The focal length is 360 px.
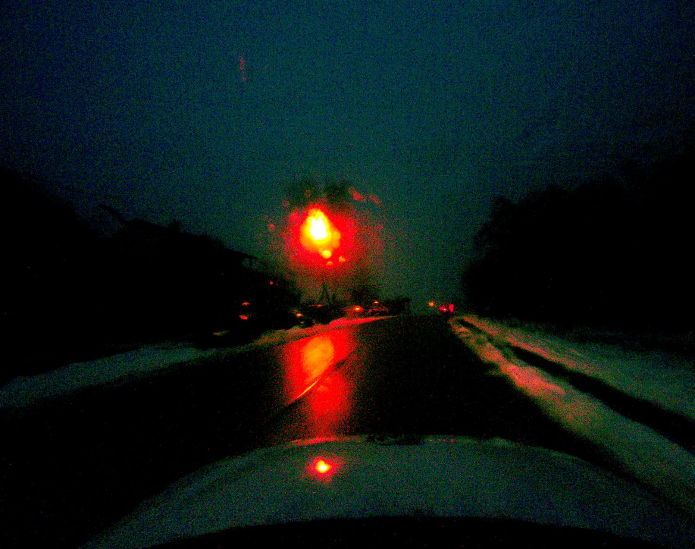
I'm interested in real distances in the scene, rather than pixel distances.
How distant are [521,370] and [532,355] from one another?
8.81 feet

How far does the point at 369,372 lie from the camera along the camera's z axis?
7.72 metres

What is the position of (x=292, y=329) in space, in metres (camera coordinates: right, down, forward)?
(-2.73, 2.81, 18.68)

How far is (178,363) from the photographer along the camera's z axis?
8.88 metres

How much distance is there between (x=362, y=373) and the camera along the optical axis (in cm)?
746

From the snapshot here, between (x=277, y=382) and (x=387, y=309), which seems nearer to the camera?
(x=277, y=382)

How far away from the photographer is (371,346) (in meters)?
12.4

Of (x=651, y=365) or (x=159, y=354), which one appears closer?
(x=651, y=365)

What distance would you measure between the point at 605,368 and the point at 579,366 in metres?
0.58

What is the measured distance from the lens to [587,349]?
8309mm

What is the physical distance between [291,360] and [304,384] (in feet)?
9.48

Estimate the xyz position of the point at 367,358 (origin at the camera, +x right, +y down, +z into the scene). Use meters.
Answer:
(0.55, 2.21, 9.42)

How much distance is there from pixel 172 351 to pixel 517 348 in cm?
967

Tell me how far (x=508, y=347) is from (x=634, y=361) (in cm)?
361

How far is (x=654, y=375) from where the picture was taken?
537 centimetres

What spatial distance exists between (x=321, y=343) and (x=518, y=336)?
7210 mm

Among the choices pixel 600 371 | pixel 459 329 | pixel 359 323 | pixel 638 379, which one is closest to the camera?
pixel 638 379

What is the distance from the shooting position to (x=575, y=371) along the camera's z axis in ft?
21.0

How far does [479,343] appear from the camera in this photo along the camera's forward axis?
10773 mm

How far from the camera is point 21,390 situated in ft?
20.5

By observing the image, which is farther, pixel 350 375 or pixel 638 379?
pixel 350 375

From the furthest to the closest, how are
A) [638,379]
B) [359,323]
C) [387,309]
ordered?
[387,309], [359,323], [638,379]

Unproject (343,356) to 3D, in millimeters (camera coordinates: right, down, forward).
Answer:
(-85, 2243, 9958)
